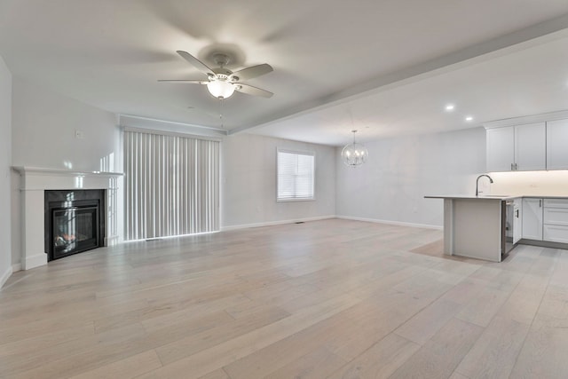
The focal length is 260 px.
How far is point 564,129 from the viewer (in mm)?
4863

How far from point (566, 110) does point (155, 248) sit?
25.7 feet

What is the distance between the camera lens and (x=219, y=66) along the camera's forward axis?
117 inches

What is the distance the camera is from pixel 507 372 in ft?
5.08

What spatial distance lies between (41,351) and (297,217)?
685 cm

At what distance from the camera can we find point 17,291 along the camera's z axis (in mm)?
2740

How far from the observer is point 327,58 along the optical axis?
116 inches

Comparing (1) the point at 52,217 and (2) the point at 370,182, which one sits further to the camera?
(2) the point at 370,182

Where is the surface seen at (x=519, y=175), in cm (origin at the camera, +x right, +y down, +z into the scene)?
(512, -31, 566)

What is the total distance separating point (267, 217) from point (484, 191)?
17.8ft

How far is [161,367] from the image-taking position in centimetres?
158

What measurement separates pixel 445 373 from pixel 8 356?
2.74m

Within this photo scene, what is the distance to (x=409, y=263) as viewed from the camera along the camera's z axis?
12.2 feet

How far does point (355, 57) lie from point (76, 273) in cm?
428

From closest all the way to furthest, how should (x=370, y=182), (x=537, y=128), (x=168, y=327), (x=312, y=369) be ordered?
(x=312, y=369) → (x=168, y=327) → (x=537, y=128) → (x=370, y=182)

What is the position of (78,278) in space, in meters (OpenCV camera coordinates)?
(-2.47, 1.07, 3.14)

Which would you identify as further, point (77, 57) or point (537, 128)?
point (537, 128)

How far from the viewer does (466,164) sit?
635 cm

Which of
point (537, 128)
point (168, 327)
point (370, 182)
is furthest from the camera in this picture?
point (370, 182)

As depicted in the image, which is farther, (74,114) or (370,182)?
(370,182)

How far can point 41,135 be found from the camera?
3.76m

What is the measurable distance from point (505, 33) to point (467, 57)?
331 millimetres

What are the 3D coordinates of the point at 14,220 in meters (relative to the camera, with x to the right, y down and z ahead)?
(-3.52, 0.41, 3.41)
